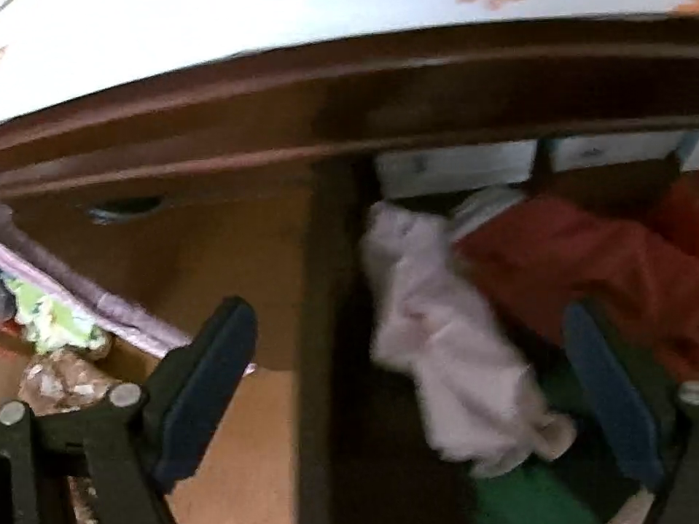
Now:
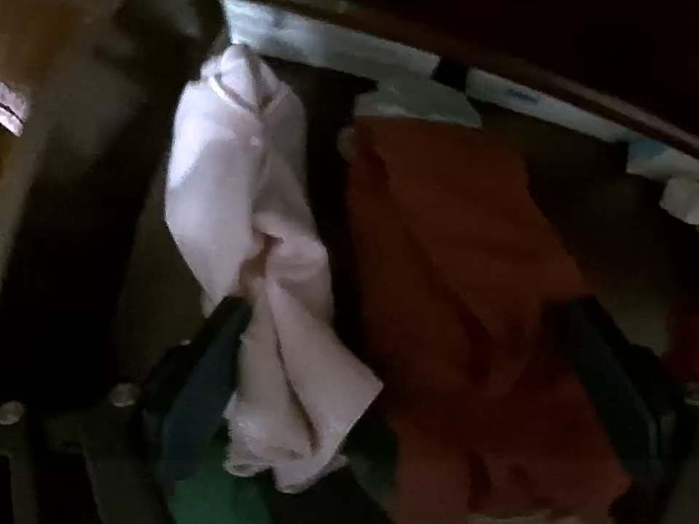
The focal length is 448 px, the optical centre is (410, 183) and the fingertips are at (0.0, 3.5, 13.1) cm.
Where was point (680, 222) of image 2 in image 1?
out of view
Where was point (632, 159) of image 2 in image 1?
[682, 161]
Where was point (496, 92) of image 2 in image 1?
[575, 157]
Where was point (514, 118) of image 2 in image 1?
[594, 171]
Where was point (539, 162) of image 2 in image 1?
[617, 193]
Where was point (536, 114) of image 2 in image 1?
[607, 161]
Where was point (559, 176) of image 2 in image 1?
[635, 193]
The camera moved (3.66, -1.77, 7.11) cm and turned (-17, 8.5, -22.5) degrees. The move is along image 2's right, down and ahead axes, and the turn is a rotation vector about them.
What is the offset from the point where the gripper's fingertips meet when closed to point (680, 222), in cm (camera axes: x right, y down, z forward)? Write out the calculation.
Match in image 1: out of view, so can't triangulate
Estimated depth ≈ 19.8 cm
Right of the camera ≈ 13.8 cm
Down from the camera ≈ 2.0 cm
From the fingertips = (right, down, depth) - fingertips = (13.8, 2.0, 19.8) - (0.0, 3.5, 13.1) = (13.8, -1.5, 6.7) cm
If I closed now, would that point be between the fingertips? no
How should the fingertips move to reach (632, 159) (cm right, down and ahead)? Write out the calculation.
Match in image 1: (682, 161)
Lens distortion: too large to triangulate
Estimated depth ≈ 19.7 cm
Right of the camera ≈ 10.7 cm
Down from the camera ≈ -1.2 cm
From the fingertips = (right, down, depth) - fingertips = (10.7, -1.2, 19.7) - (0.0, 3.5, 13.1) = (10.7, -4.7, 6.6) cm
If I closed now, would that point be between the fingertips? no
